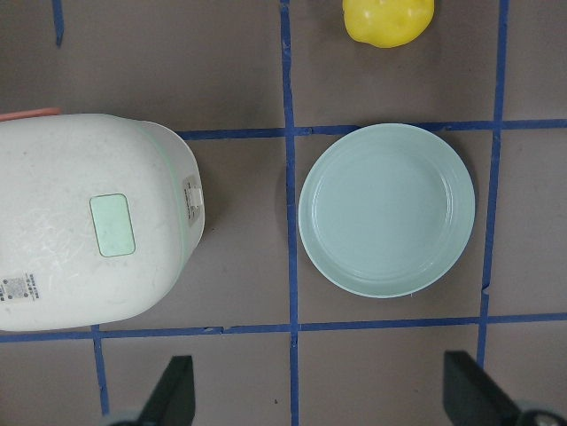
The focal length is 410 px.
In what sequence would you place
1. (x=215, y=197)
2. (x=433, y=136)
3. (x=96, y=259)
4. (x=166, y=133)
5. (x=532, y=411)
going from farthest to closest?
(x=532, y=411) → (x=215, y=197) → (x=433, y=136) → (x=166, y=133) → (x=96, y=259)

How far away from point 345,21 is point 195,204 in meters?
0.240

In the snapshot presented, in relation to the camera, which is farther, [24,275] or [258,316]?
[258,316]

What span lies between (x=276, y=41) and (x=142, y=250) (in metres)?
0.277

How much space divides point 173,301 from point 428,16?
427 mm

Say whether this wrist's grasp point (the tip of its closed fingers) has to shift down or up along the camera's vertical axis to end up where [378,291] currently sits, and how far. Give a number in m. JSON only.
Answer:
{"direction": "down", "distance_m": 0.036}

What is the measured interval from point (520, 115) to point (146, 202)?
41.9cm

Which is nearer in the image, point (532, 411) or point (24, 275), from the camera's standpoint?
point (24, 275)

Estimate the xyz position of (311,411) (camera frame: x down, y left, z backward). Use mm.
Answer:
(265, -30, -540)

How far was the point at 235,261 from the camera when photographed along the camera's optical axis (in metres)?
0.497

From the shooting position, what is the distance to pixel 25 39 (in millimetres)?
443

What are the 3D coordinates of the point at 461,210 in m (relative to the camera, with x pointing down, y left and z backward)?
(0.001, -0.199, -0.472)

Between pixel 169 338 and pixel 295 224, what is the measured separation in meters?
0.216

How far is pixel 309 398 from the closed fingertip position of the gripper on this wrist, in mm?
420

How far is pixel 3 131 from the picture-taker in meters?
0.289

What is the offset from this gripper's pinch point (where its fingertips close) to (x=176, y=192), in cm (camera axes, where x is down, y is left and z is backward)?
(-7.4, 9.9, -16.3)

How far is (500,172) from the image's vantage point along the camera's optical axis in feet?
1.576

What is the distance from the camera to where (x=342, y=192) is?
1.540 feet

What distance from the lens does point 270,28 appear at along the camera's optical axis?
0.445m

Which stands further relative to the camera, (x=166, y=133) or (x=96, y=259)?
(x=166, y=133)

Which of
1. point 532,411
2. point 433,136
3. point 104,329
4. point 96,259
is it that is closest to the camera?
point 96,259

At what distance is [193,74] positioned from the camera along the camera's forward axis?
0.453 metres

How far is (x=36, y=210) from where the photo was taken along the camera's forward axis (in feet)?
0.951

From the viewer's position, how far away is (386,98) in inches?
18.17

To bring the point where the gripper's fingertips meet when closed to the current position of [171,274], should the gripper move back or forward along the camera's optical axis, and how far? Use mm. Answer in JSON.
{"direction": "forward", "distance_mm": 160}

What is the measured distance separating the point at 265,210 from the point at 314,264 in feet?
0.283

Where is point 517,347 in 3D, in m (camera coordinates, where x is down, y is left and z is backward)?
(0.177, -0.295, -0.526)
